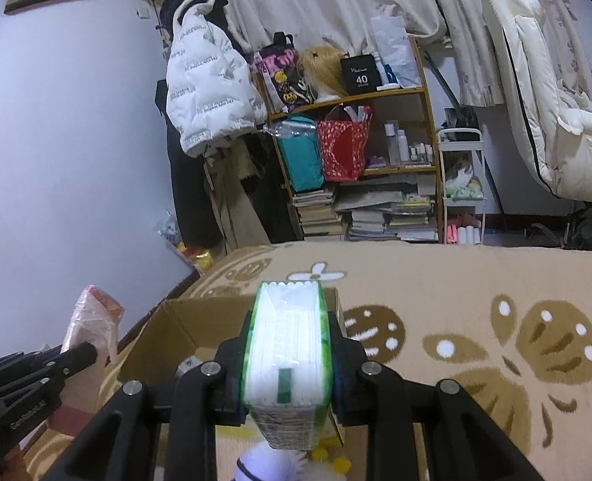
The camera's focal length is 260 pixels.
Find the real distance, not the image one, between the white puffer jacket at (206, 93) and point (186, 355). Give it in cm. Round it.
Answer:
roughly 86 cm
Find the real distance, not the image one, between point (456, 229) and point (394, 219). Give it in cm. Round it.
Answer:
roughly 30 cm
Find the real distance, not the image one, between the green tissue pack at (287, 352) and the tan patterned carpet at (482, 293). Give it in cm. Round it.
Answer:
roughly 39 cm
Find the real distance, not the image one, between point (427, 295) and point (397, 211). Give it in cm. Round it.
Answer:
roughly 81 cm
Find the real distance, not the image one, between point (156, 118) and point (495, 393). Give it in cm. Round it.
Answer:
roughly 161 cm
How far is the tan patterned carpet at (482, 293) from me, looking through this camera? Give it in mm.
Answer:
roughly 331 mm
